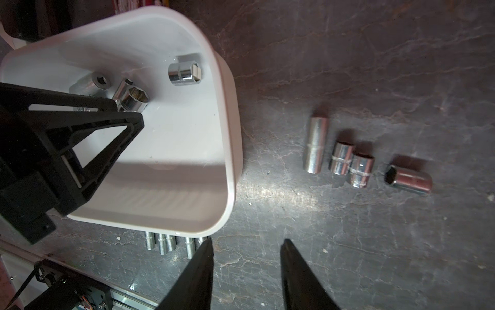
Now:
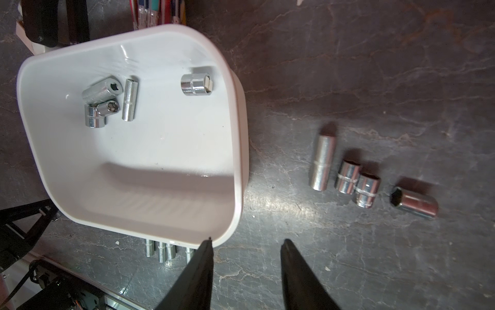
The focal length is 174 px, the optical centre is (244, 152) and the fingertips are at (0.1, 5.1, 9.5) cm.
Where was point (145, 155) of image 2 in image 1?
[138, 149]
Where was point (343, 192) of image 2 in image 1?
[338, 173]
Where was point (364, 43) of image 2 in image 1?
[354, 18]
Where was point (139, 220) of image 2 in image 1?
[138, 214]
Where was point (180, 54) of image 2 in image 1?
[165, 41]
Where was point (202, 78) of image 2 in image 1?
[189, 66]
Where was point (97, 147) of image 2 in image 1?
[89, 143]
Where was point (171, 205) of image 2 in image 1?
[168, 197]
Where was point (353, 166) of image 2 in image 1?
[346, 147]
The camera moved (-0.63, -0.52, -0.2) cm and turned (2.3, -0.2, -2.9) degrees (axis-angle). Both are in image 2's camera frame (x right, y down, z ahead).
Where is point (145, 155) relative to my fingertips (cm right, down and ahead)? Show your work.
Same point in image 1: (138, 149)
Lens distortion: small
Corrected for the turn = (138, 149) rotated by (-2.3, 0.2, 2.9) degrees = (139, 151)
Parallax in x = 139 - 145 = -6 px, too small to triangulate
Depth: about 23.2 cm
Right of the camera = (x - centre x) * depth / focal length = (145 - 244) * 23.2 / 174 = -13.2 cm
Down from the camera = (y - centre y) * depth / focal length = (155 - 152) * 23.2 / 174 = 0.4 cm
From the fingertips = (right, down, depth) - fingertips = (-13.2, 0.4, 23.2) - (0.1, 5.1, 9.5) = (-13.3, -4.7, 13.7) cm
Is that point where the fingertips would close? no
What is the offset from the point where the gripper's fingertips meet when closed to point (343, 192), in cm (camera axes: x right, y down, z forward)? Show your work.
Same point in image 1: (338, 173)
Lens distortion: small
Corrected for the turn = (338, 173) rotated by (-2.3, 0.2, 2.9) degrees = (338, 185)
Parallax in y = 185 - 192 = -7 px, too small to triangulate
Depth: about 15.5 cm
Right of the camera: about 8.9 cm
Down from the camera: about 3.3 cm
From the fingertips = (right, down, depth) - fingertips = (8.9, 3.3, 15.5) - (0.1, 5.1, 9.5) = (8.8, -1.8, 6.0) cm
Is that point where the fingertips would close? no
